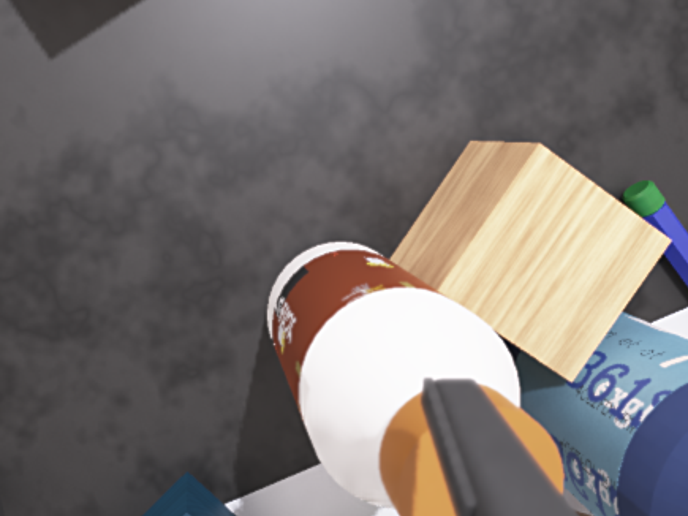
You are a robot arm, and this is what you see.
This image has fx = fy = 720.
### how about the bottle at column 669, row 456, up or down from the tool axis in the gripper cam?
down

### Give the distance from the end effector fingertips to the bottle at column 372, row 383. Report lengths in cm. Number only.
5.2

### Is the cube at column 532, row 250 less than 9 cm from the gripper's fingertips?
no

### How far does the camera sit from the bottle at column 669, row 456, in cm? Number only.
16.5

### gripper has to go left to reach the bottle at column 669, row 456?
no

